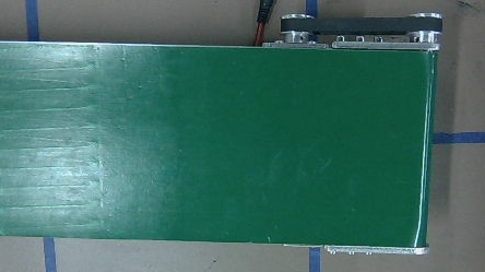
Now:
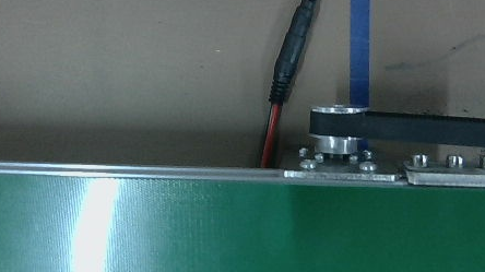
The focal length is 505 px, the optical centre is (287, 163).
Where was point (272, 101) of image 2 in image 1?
[259, 21]
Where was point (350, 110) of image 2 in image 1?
[303, 16]
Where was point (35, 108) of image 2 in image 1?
[112, 27]
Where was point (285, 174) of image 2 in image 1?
[266, 44]
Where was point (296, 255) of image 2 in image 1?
[273, 91]
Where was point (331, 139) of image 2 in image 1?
[293, 32]
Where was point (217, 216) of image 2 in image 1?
[229, 68]
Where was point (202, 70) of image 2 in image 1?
[216, 3]
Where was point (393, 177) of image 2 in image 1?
[324, 45]
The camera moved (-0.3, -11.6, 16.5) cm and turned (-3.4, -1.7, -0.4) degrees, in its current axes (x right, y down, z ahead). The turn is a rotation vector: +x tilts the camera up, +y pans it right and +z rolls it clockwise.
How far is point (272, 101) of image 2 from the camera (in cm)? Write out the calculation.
In image 1: (259, 21)
Lens distortion: small
With the camera's turn undone = (259, 21) rotated by (3.4, 1.7, 0.4) degrees = (275, -12)
Shift in y = -12 - 101 = -113 px
Pixels from centre = -12 - 163 = -175 px
Depth = (focal length × move down - pixels from centre × move ahead) / shift = (505 × (-11.6) - (-175) × 16.5) / (-113) = (-5858 - (-2887.5)) / (-113) = -2970.5 / (-113) = 26.3 cm
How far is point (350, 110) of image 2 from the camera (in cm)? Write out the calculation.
In image 1: (303, 16)
Lens distortion: small
With the camera's turn undone = (303, 16) rotated by (3.4, 1.7, 0.4) degrees = (320, -17)
Shift in y = -17 - 110 = -127 px
Pixels from centre = -17 - 163 = -180 px
Depth = (focal length × move down - pixels from centre × move ahead) / shift = (505 × (-11.6) - (-180) × 16.5) / (-127) = (-5858 - (-2970)) / (-127) = -2888 / (-127) = 22.7 cm
